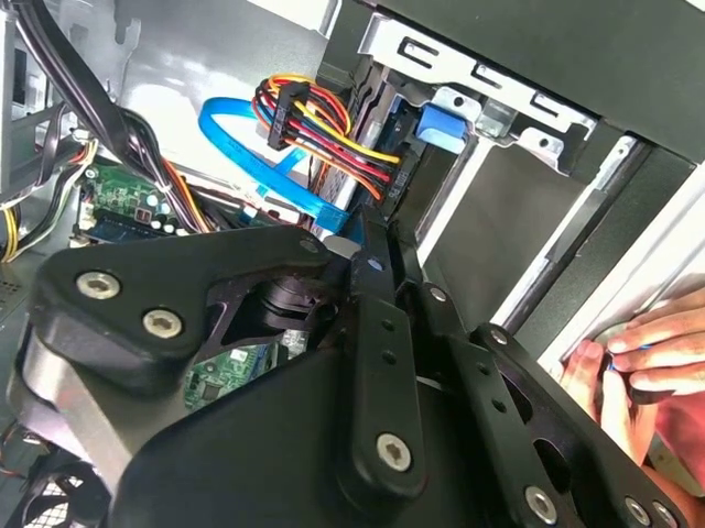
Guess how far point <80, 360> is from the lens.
0.065 meters.

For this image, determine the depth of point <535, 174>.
0.220 meters.

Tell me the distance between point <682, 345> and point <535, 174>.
0.250 meters.

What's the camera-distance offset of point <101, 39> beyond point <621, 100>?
0.082 meters.

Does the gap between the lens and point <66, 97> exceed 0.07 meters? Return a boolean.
True

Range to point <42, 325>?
0.064 meters.

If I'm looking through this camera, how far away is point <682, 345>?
0.354 meters.

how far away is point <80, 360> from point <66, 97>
0.148 meters.

